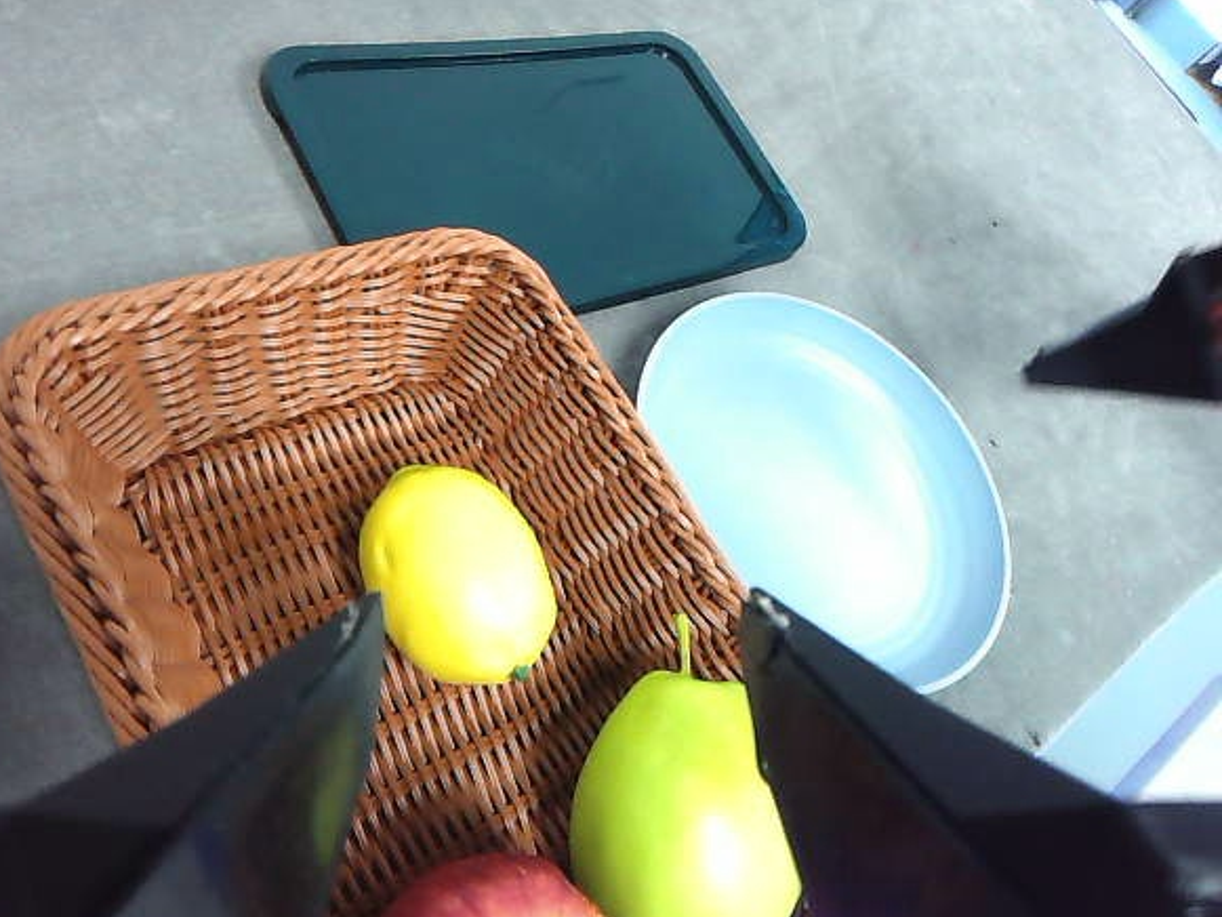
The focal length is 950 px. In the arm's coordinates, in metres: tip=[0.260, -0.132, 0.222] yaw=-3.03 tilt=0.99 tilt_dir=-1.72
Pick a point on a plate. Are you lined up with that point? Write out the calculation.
Plate: at (840, 482)
Going straight down, the gripper lands at: (316, 871)
Error right in the image ~ 0.230 m
Error up in the image ~ 0.187 m
Image right, in the arm's axes = (cos(yaw), sin(yaw)) = (cos(-3.03), sin(-3.03)) = (-0.994, -0.111)
Image up, in the arm's axes = (-sin(yaw), cos(yaw)) = (0.111, -0.994)
Move = error right * image right + error up * image up = 0.230 * (-0.994, -0.111) + 0.187 * (0.111, -0.994) = (-0.208, -0.211) m
Target = tip + move = (0.260, -0.132) + (-0.208, -0.211) = (0.052, -0.343) m
Length of the move = sqrt((-0.208)**2 + (-0.211)**2) = 0.296 m
Lined up (within 0.02 m)? 0.296 >= 0.02, so no
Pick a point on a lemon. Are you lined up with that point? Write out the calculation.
Lemon: at (453, 560)
Going straight down, the gripper lands at: (316, 871)
Error right in the image ~ 0.020 m
Error up in the image ~ 0.078 m
Image right, in the arm's axes = (cos(yaw), sin(yaw)) = (cos(-3.03), sin(-3.03)) = (-0.994, -0.111)
Image up, in the arm's axes = (-sin(yaw), cos(yaw)) = (0.111, -0.994)
Move = error right * image right + error up * image up = 0.020 * (-0.994, -0.111) + 0.078 * (0.111, -0.994) = (-0.011, -0.080) m
Target = tip + move = (0.260, -0.132) + (-0.011, -0.080) = (0.249, -0.212) m
Length of the move = sqrt((-0.011)**2 + (-0.080)**2) = 0.081 m
Lined up (within 0.02 m)? 0.081 >= 0.02, so no
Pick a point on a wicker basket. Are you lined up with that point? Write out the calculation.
Wicker basket: at (196, 434)
Going straight down, the gripper lands at: (316, 871)
Error right in the image ~ -0.064 m
Error up in the image ~ 0.133 m
Image right, in the arm's axes = (cos(yaw), sin(yaw)) = (cos(-3.03), sin(-3.03)) = (-0.994, -0.111)
Image up, in the arm's axes = (-sin(yaw), cos(yaw)) = (0.111, -0.994)
Move = error right * image right + error up * image up = -0.064 * (-0.994, -0.111) + 0.133 * (0.111, -0.994) = (0.078, -0.125) m
Target = tip + move = (0.260, -0.132) + (0.078, -0.125) = (0.338, -0.257) m
Length of the move = sqrt(0.078**2 + (-0.125)**2) = 0.147 m
Lined up (within 0.02 m)? 0.147 >= 0.02, so no
